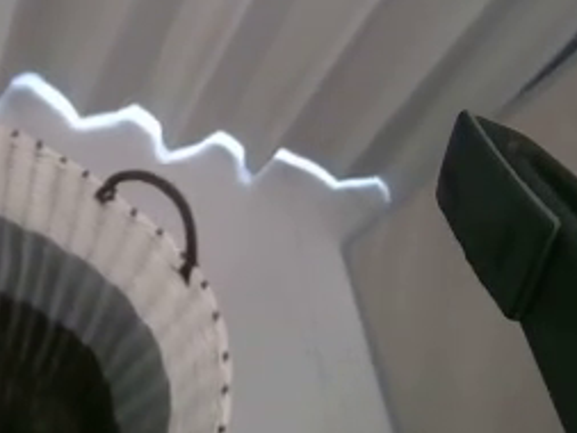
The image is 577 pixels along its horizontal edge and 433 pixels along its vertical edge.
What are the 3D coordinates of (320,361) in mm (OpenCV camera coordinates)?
(50, 274, 1479)

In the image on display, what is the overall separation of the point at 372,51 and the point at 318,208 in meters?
0.387

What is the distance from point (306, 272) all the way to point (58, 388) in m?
0.667

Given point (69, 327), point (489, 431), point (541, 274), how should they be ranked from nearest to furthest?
point (541, 274)
point (69, 327)
point (489, 431)

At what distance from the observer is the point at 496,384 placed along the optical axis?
1.310 meters

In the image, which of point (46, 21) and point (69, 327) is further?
point (46, 21)

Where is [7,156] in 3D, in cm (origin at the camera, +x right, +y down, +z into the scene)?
(-33.8, -7.2, 84.3)

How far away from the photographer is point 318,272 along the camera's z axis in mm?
1600

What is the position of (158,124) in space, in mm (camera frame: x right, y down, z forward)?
(-283, -200, 1574)

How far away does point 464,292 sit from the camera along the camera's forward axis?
55.07 inches

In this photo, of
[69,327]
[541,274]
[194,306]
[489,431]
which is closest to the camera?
[541,274]

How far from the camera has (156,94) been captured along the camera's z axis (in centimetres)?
151.9

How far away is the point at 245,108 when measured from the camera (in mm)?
1563

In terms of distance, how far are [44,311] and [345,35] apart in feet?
2.524

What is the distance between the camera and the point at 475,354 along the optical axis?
53.29 inches

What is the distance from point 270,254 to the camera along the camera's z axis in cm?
155.8

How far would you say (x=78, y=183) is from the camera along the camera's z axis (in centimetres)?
84.0

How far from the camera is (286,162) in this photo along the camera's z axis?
5.605 feet

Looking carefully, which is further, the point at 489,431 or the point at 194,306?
the point at 489,431

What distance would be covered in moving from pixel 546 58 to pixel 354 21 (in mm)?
394

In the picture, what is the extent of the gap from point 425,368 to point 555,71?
1.876ft

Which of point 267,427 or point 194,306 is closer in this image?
point 194,306

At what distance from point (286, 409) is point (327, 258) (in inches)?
14.53
